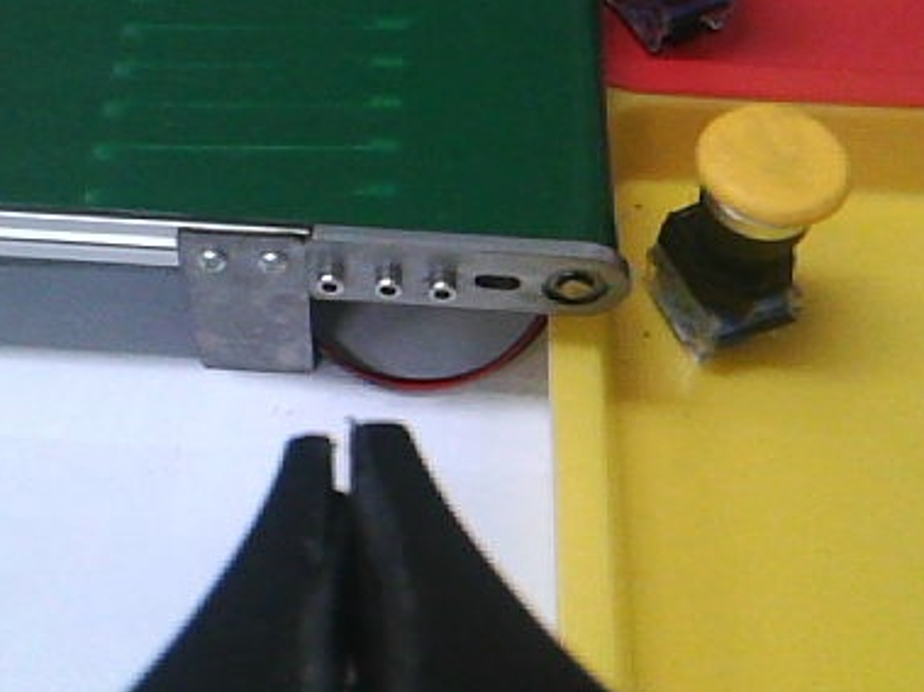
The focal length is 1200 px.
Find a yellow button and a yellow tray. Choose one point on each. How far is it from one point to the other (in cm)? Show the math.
Yellow button: pixel (769, 162), depth ≈ 30.5 cm
Yellow tray: pixel (844, 529), depth ≈ 32.6 cm
Offset across the image ≈ 10.2 cm
Depth offset = 32.6 - 30.5 = 2.1 cm
Distance = √(offset across the image² + depth offset²) = √(10.2² + 2.1²) = 10.4 cm
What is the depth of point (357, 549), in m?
0.09
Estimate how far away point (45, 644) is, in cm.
31.1
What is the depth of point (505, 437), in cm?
34.5
